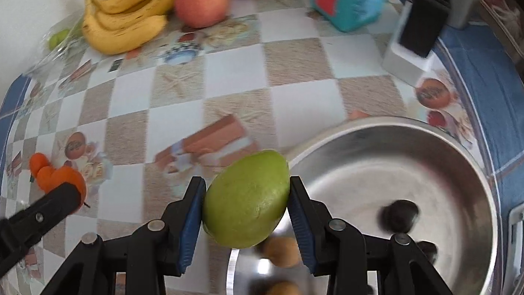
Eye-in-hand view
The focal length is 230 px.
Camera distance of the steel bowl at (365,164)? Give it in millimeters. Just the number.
161

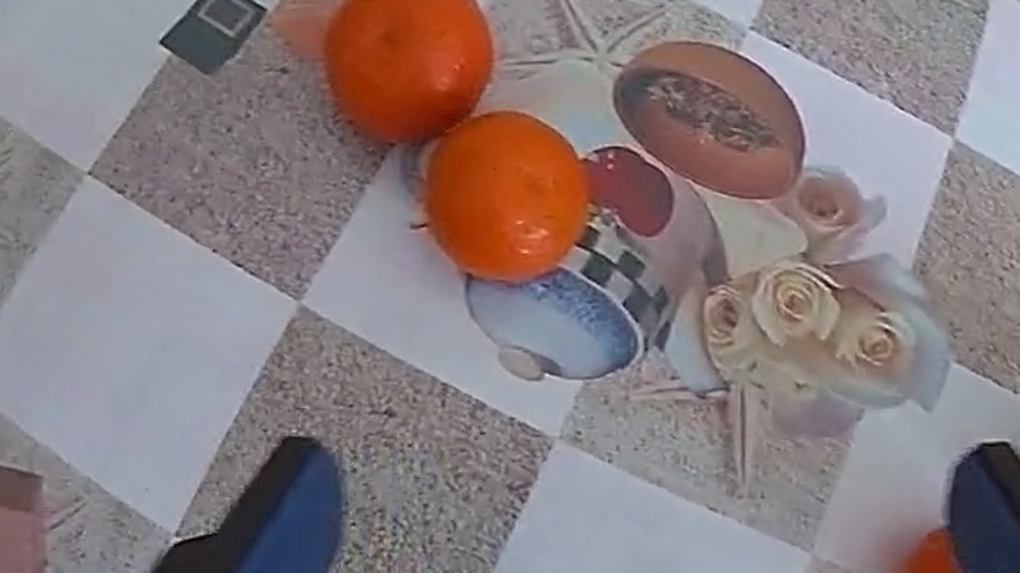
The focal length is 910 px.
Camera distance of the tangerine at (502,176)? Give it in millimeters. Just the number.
183

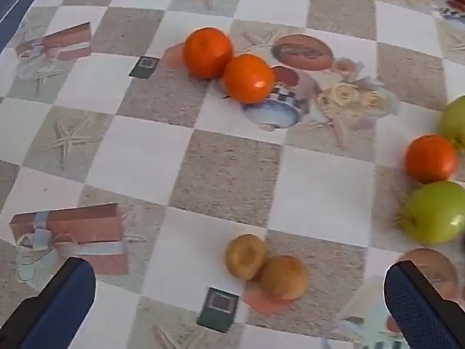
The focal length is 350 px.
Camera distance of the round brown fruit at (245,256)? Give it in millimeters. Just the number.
187

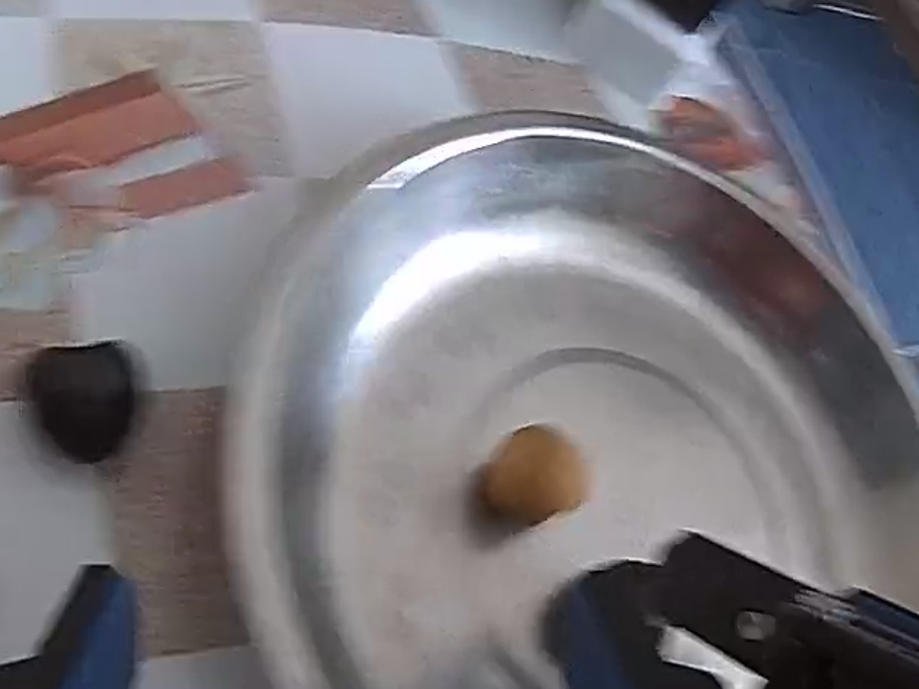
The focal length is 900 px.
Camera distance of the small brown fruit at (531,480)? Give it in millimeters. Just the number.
208

